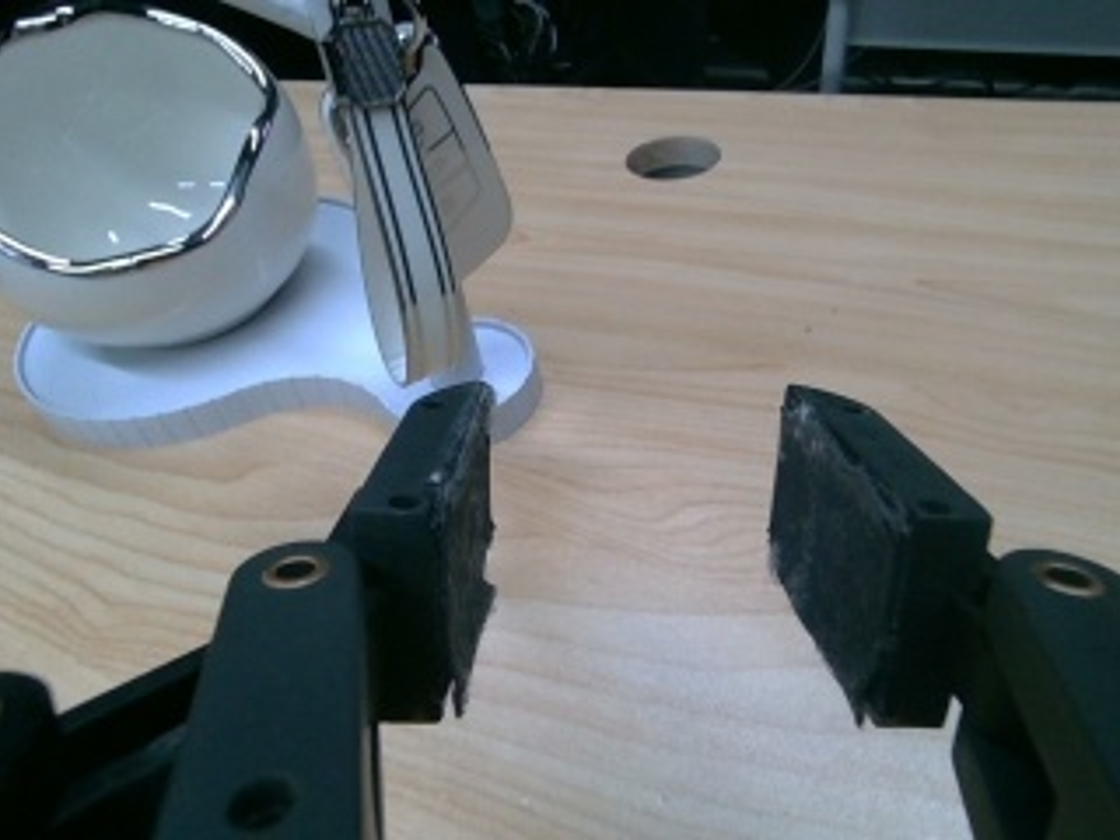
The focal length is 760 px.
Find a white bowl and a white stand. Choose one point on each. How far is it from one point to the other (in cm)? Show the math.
White bowl: pixel (117, 162), depth ~ 32.4 cm
White stand: pixel (124, 397), depth ~ 29.4 cm
Difference across the image ~ 10.4 cm
Depth difference = 32.4 - 29.4 = 3.0 cm
Distance = sqrt(difference across the image**2 + depth difference**2) = sqrt(10.4**2 + 3.0**2) = 10.8 cm
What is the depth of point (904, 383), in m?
0.259
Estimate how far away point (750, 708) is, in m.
0.187
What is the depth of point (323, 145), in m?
0.476
